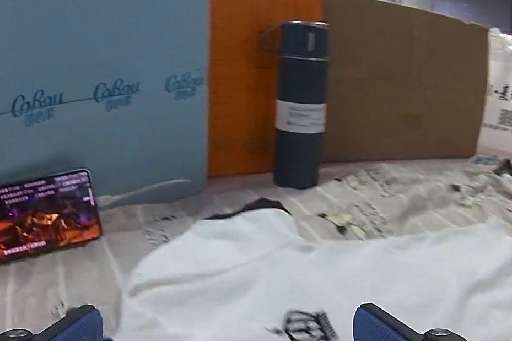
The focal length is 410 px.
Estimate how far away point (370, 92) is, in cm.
62.4
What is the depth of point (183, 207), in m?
0.46
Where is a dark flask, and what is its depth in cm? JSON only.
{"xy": [301, 106], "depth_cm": 49.8}
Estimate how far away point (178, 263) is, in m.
0.32
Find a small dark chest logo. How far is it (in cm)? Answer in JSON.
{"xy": [306, 327], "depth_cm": 26.1}
